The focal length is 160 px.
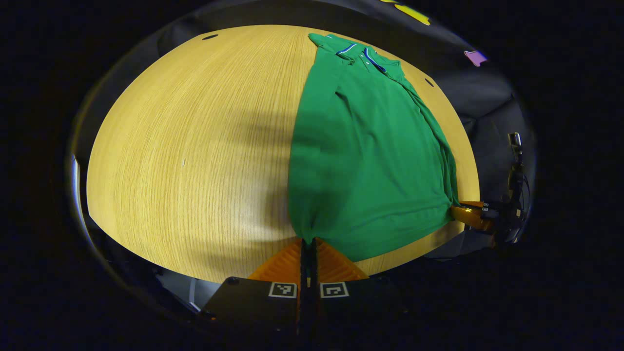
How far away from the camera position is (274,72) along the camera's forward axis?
0.22 m

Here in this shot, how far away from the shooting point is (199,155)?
0.553 ft

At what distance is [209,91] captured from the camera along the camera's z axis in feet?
0.61

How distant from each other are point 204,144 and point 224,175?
64mm

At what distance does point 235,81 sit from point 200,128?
0.384 feet

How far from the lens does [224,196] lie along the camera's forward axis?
6.60 inches

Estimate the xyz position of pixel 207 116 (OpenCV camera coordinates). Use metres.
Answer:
(-0.154, -0.107, 0.179)

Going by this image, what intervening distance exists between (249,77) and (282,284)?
320 millimetres

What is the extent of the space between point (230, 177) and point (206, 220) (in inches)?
2.74

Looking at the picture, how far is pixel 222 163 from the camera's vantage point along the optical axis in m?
0.17

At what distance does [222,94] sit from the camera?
189 mm

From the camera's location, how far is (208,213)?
15.9cm

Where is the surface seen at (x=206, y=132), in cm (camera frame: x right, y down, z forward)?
(-14.6, -7.4, 17.5)

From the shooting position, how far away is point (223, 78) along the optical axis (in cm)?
19.5

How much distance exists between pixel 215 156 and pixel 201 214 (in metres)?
0.09

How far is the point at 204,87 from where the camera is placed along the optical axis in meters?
0.19

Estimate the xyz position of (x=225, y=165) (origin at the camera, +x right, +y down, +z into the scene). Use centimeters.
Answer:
(-10.7, -1.8, 17.4)
